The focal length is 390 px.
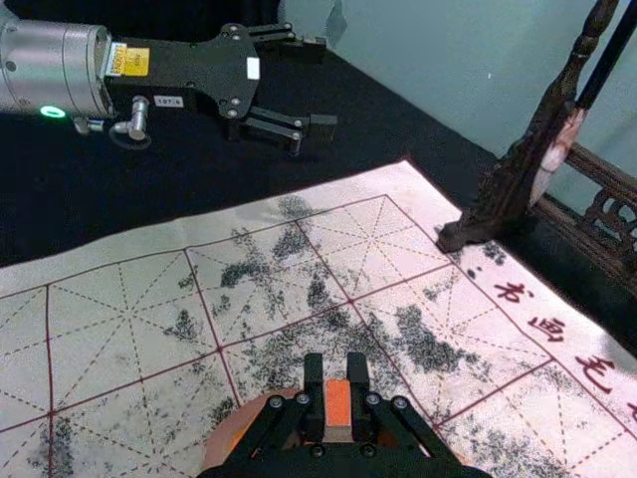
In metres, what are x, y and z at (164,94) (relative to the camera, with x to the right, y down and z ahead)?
(-0.097, -0.093, 0.249)

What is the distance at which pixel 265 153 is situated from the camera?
42.7cm

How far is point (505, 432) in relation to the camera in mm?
222

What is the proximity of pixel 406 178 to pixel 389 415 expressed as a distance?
30.2 cm

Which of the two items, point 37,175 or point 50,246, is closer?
point 50,246

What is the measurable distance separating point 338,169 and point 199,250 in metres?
0.172

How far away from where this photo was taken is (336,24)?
2.131 ft

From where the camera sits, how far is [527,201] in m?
0.292

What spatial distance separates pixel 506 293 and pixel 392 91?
0.369 m

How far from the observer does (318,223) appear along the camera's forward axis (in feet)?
1.146

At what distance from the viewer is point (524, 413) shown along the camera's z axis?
23.0 centimetres

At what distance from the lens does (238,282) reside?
0.973 feet

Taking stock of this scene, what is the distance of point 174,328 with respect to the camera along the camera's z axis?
0.867ft

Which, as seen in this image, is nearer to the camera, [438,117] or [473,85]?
[473,85]

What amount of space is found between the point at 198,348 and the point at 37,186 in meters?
0.246

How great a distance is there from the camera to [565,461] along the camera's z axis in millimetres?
212

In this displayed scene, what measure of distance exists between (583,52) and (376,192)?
0.640 ft

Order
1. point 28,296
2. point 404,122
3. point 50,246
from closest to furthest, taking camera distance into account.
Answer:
point 28,296 < point 50,246 < point 404,122

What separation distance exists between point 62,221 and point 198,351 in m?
0.185

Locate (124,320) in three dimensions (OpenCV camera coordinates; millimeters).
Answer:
(-131, 55, 267)

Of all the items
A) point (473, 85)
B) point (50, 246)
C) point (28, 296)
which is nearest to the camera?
point (28, 296)

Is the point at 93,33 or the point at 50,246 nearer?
the point at 93,33

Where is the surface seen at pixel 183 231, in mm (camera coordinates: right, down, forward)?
(-112, -7, 332)
